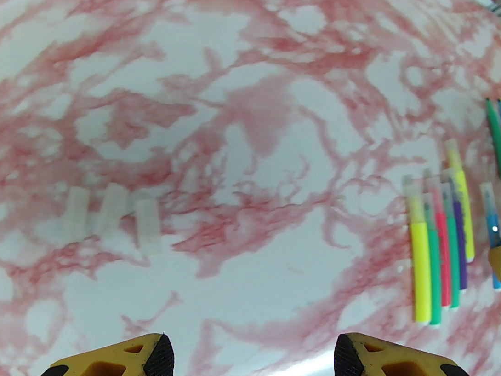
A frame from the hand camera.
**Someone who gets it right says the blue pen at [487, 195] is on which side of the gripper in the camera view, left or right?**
right

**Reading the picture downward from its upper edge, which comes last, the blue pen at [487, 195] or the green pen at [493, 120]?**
the blue pen

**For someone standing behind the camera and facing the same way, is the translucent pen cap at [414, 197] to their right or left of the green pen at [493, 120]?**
left

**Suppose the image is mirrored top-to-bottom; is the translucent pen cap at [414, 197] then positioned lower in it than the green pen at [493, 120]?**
no

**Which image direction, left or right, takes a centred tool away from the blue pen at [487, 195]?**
left

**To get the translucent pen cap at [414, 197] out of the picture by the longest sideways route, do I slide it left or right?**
left

